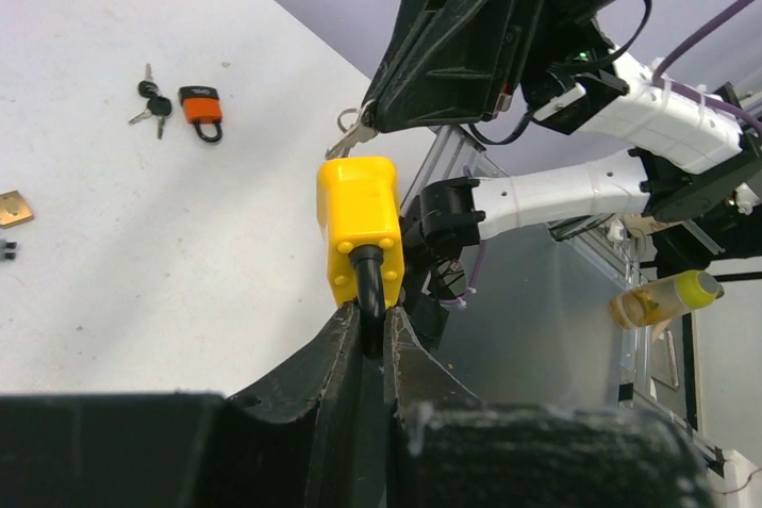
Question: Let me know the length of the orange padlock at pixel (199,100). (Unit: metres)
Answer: Roughly 0.067 metres.

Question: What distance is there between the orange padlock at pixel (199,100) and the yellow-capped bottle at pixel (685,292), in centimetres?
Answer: Roughly 80.0 centimetres.

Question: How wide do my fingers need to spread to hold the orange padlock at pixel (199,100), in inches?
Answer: Roughly 1.6 inches.

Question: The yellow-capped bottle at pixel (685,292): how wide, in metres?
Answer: Roughly 0.069 metres.

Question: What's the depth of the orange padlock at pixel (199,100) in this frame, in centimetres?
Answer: Roughly 56.7 centimetres.

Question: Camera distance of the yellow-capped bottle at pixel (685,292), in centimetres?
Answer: Roughly 76.8 centimetres.

